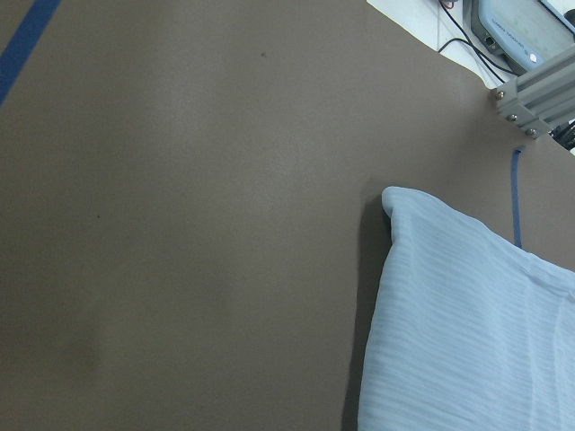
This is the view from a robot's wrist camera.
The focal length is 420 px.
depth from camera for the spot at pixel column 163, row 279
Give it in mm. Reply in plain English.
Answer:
The range from the camera to the spot at pixel column 163, row 279 is 208 mm.
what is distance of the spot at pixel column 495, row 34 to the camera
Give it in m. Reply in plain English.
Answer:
The distance between the lens and the spot at pixel column 495, row 34 is 0.667 m.
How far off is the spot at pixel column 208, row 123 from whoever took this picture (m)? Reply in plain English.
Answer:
Along the camera's viewing axis, the spot at pixel column 208, row 123 is 0.248 m out.
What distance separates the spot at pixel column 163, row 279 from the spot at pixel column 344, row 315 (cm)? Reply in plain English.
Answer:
A string stretched from the spot at pixel column 163, row 279 to the spot at pixel column 344, row 315 would measure 11.4 cm.
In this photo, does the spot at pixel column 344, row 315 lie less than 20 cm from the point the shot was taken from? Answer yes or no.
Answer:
No
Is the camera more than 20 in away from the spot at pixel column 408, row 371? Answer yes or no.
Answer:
No
